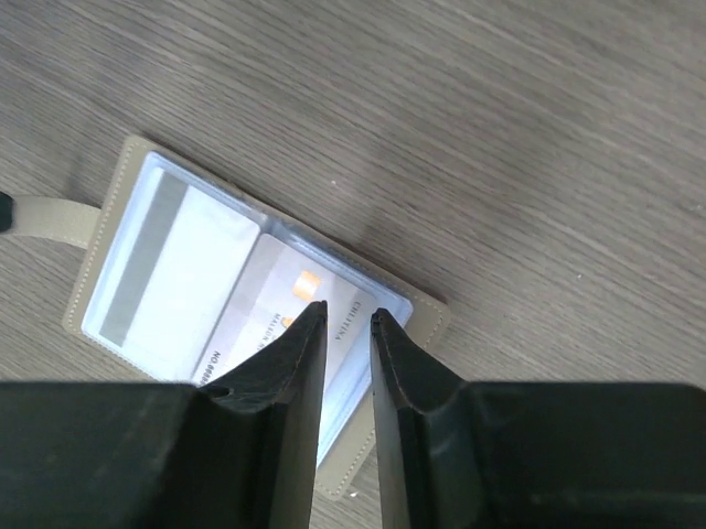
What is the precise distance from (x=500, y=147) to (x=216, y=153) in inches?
4.65

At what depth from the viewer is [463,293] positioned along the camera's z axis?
17.9 centimetres

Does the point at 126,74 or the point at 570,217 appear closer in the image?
the point at 570,217

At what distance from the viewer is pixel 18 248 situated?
0.693 feet

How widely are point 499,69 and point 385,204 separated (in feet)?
0.219

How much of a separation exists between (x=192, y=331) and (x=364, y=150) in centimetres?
10.8

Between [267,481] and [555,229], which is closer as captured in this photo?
[267,481]

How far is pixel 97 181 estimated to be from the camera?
0.198m

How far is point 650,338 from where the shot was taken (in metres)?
0.170

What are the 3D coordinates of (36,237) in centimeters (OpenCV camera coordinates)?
(-15.5, -1.3, 20.8)

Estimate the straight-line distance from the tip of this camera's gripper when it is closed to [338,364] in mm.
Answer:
47

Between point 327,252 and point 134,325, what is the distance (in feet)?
0.311

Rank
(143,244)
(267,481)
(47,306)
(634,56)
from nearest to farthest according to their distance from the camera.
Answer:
(267,481) < (634,56) < (143,244) < (47,306)

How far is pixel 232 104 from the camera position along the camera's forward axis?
0.597 feet

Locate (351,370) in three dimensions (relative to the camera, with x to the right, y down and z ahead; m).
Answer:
(-0.001, 0.047, 0.189)

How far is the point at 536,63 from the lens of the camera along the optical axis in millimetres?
161

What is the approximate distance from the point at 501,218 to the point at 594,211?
3.5 cm

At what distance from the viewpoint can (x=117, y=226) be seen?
0.200m

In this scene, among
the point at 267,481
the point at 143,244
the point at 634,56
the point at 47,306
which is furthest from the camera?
the point at 47,306

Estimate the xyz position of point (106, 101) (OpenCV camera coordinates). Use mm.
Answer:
(-111, -73, 191)

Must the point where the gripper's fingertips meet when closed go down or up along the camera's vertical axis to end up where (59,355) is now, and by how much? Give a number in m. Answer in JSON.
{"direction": "down", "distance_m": 0.029}

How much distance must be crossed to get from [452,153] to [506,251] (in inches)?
1.77

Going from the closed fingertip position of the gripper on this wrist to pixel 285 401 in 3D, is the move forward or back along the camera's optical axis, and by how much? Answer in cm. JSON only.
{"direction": "back", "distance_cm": 8.1}

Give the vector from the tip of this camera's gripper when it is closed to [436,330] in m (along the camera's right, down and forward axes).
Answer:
(0.037, 0.010, 0.034)

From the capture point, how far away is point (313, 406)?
10.9 cm

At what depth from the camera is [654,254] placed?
0.540 ft
